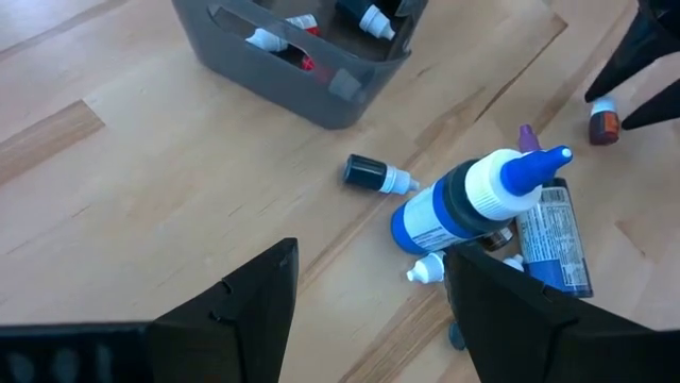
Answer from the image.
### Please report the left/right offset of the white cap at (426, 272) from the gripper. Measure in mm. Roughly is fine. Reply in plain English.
41 mm to the right.

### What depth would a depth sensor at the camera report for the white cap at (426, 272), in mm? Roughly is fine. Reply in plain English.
Estimated at 210 mm.

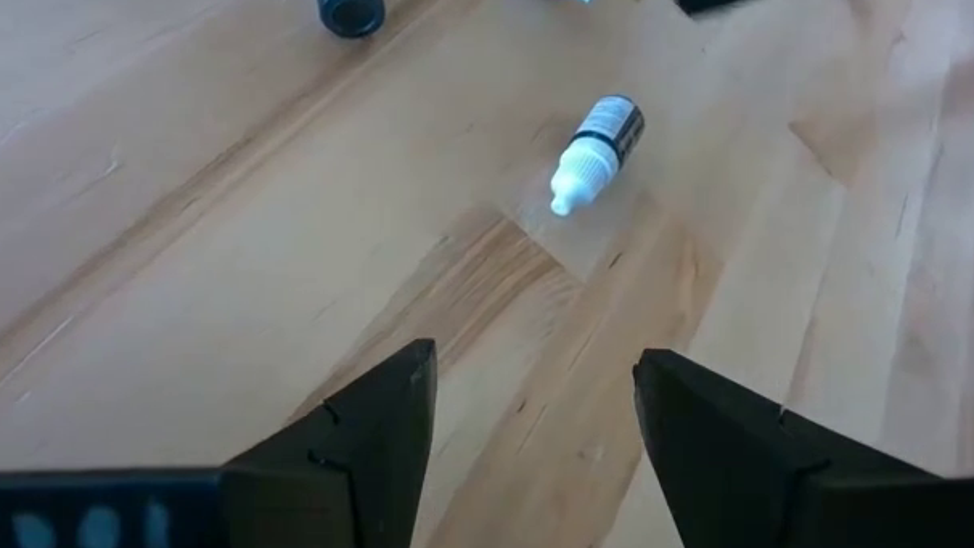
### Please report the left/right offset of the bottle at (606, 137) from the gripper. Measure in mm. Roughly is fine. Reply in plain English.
27 mm to the right.

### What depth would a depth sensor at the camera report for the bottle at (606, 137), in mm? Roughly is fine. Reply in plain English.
Estimated at 170 mm.

